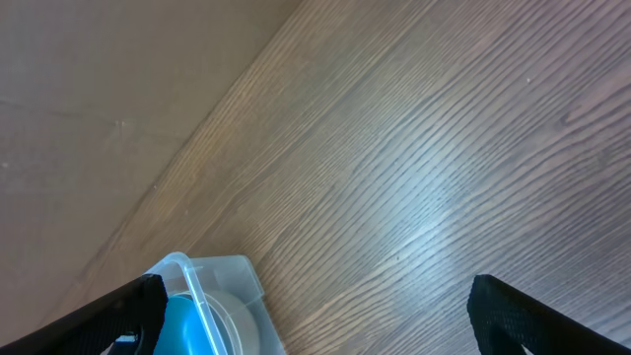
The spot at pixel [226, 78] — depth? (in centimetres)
Maybe 53.3 centimetres.
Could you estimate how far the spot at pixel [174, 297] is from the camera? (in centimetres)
It's roughly 46.6 centimetres from the lens.
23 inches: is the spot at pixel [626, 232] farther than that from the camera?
No.
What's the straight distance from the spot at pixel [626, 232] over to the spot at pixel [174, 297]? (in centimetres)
Looks like 54.4 centimetres.
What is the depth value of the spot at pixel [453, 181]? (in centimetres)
It's roughly 37.9 centimetres from the lens.
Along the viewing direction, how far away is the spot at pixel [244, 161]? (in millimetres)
Approximately 526 millimetres.
